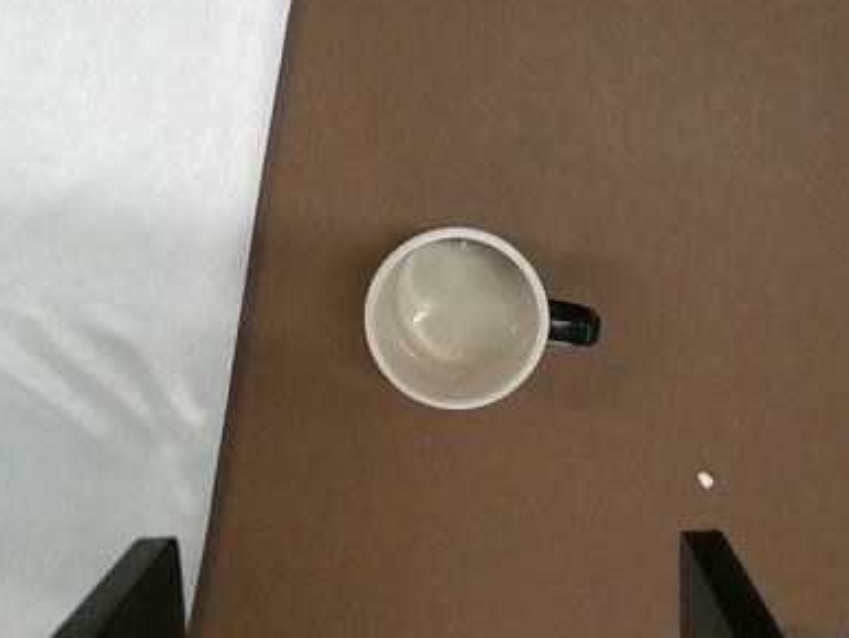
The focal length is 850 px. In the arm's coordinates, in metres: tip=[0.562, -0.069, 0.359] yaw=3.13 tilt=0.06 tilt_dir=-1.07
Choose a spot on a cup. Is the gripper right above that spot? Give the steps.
Cup: pixel (462, 315)
Where the gripper would land: (484, 299)
Offset right in the image ≈ -0.013 m
Offset up in the image ≈ -0.010 m
Image right, in the arm's axes = (cos(yaw), sin(yaw)) = (cos(3.13), sin(3.13)) = (-1.000, 0.012)
Image up, in the arm's axes = (-sin(yaw), cos(yaw)) = (-0.012, -1.000)
Move = offset right * image right + offset up * image up = -0.013 * (-1.000, 0.012) + (-0.010) * (-0.012, -1.000) = (0.013, 0.010) m
Target = tip + move = (0.562, -0.069) + (0.013, 0.010) = (0.575, -0.059) m
Distance to move = sqrt(0.013^2 + 0.010^2) = 0.016 m
Lined up (within 0.02 m)? 0.016 < 0.02, so yes
